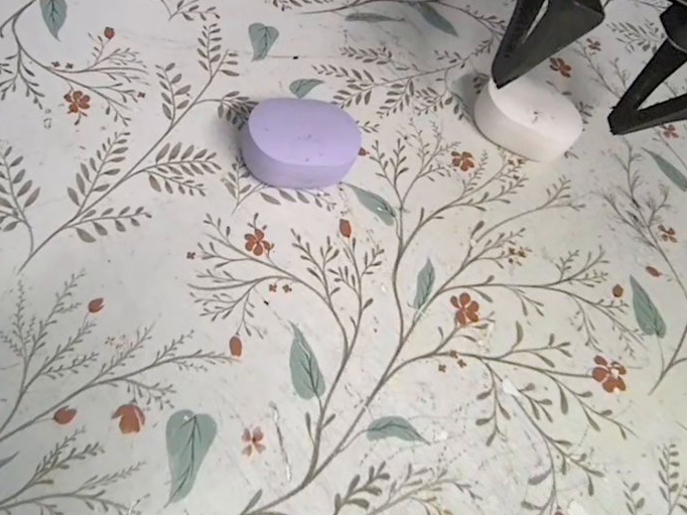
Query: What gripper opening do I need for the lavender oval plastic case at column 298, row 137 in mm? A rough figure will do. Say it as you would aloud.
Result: Sixty millimetres.
